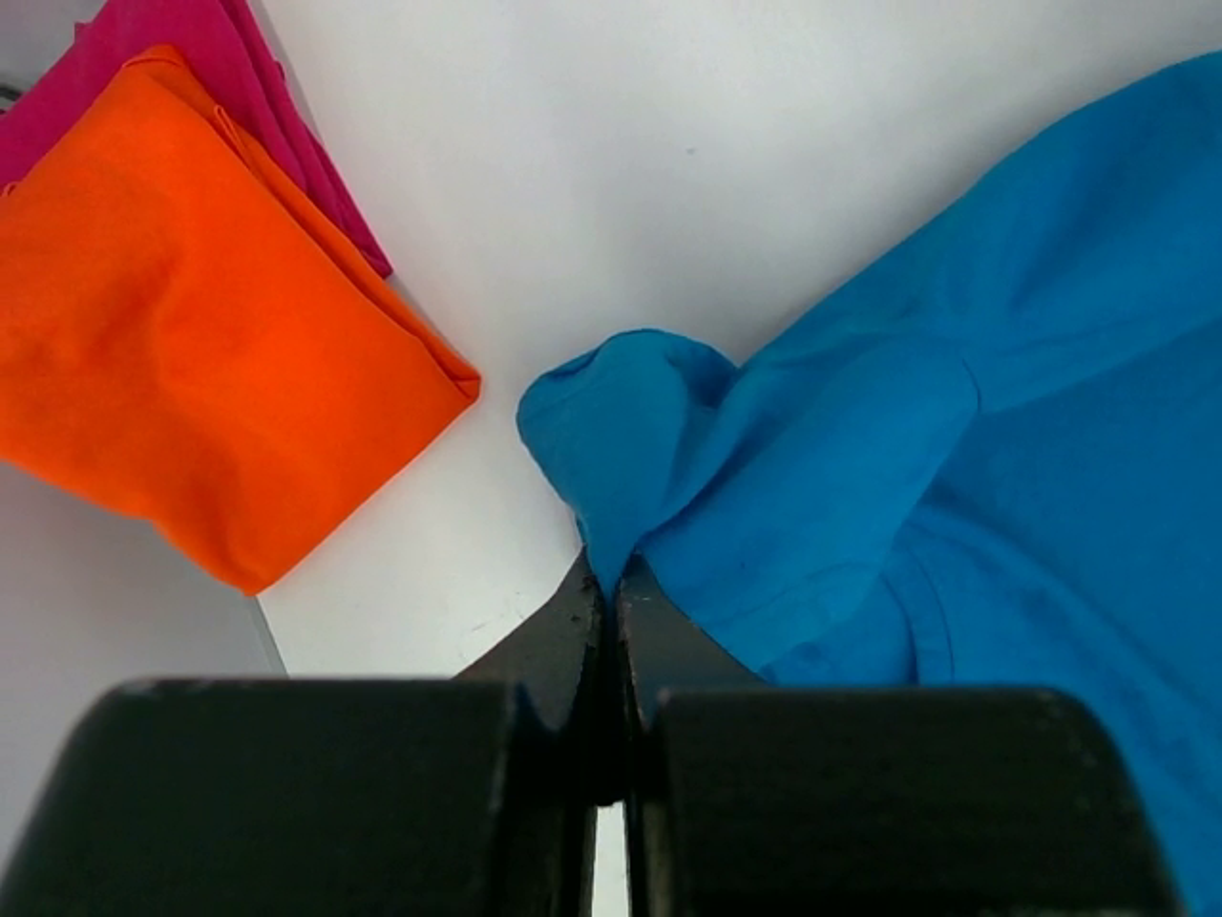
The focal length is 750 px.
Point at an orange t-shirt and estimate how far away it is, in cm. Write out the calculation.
Position in the image: (218, 377)
Opposite edges: (40, 476), (319, 215)
Apparent size = sqrt((319 - 40)**2 + (476 - 215)**2) = 382 px
Real size ~ 16.6 cm
Depth = focal length * real size / apparent size = 750 * 16.6 / 382 = 32.6 cm
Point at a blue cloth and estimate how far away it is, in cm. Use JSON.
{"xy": [957, 482], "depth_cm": 30.5}
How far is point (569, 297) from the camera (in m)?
0.350
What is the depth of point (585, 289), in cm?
34.8
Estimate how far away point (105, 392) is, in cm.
33.3
